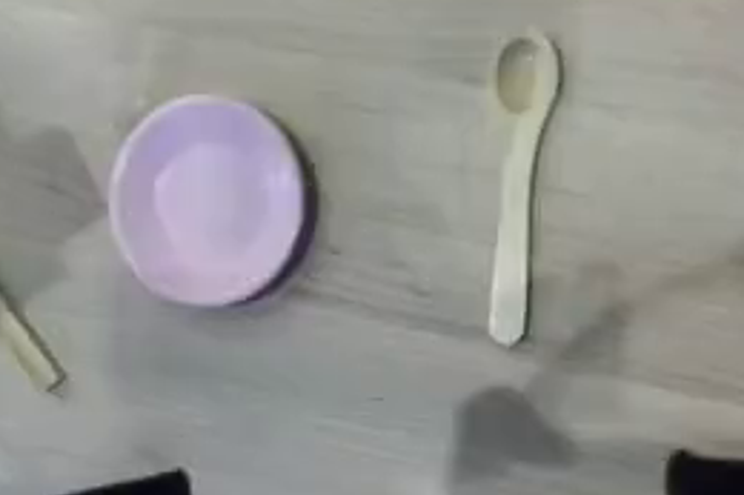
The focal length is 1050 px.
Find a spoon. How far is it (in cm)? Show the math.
Position in the image: (530, 75)
Edges: (522, 339), (530, 33)
Size in pixels = √((530 - 522)² + (339 - 33)²) = 306 px
Actual size ≈ 10.8 cm
Distance = focal length · actual size / size in pixels = 1050 · 10.8 / 306 = 37.1 cm
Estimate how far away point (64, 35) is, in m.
0.416
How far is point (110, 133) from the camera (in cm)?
41.4
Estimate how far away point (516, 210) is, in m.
0.372
